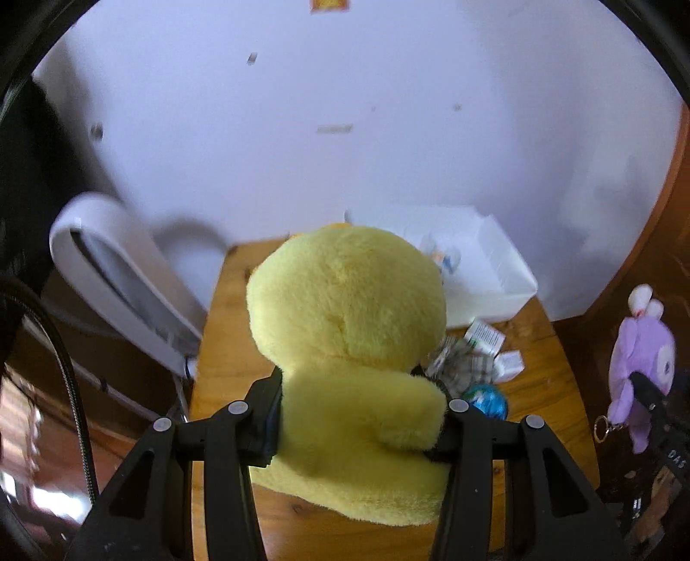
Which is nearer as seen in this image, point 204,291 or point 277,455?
point 277,455

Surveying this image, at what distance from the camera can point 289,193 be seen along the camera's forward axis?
0.478m

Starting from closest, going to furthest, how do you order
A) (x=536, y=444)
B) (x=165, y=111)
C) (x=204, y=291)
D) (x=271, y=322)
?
(x=536, y=444) < (x=271, y=322) < (x=165, y=111) < (x=204, y=291)

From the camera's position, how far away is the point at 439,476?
0.063m

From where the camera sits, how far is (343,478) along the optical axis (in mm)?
66

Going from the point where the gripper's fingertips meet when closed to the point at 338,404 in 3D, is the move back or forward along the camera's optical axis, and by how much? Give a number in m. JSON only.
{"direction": "back", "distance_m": 0.056}

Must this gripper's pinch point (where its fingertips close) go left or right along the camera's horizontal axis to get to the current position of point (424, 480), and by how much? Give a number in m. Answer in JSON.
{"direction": "right", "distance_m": 0.025}

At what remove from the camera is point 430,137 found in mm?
376

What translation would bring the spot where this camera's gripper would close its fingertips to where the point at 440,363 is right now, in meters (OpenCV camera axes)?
(0.135, 0.070, 0.219)

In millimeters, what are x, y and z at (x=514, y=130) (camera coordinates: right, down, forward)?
(318, -297, 353)

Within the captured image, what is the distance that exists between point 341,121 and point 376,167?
0.338 feet

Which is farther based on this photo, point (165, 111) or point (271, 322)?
point (165, 111)

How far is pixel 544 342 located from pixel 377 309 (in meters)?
0.462

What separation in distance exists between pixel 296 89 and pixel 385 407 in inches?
17.31

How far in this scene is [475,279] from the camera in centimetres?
45.4

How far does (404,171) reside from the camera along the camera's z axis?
16.79 inches

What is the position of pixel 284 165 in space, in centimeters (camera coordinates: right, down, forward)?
(-10.9, -22.4, 43.4)

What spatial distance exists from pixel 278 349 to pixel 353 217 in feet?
1.462

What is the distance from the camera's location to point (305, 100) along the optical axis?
339 mm

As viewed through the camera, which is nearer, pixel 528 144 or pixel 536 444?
pixel 536 444

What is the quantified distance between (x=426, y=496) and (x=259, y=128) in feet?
1.625

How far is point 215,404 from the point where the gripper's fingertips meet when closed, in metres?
0.310

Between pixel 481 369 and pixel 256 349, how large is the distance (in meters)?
0.344

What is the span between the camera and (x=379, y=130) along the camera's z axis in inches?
14.62

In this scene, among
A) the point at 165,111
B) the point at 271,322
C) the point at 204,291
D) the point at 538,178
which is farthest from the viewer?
the point at 204,291

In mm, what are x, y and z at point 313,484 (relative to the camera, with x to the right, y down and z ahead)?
(-10, 63, 68)

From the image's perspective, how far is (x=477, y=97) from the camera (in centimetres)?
31.7
